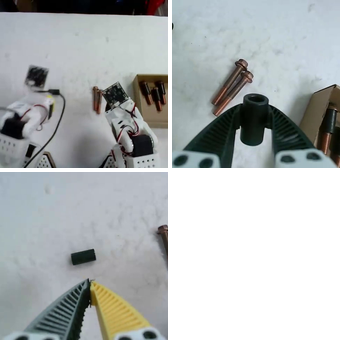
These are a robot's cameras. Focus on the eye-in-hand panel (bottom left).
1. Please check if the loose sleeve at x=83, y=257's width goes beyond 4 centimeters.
No.
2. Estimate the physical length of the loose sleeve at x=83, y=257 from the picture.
3.9 centimeters.
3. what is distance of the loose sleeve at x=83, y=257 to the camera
25.2 centimeters.
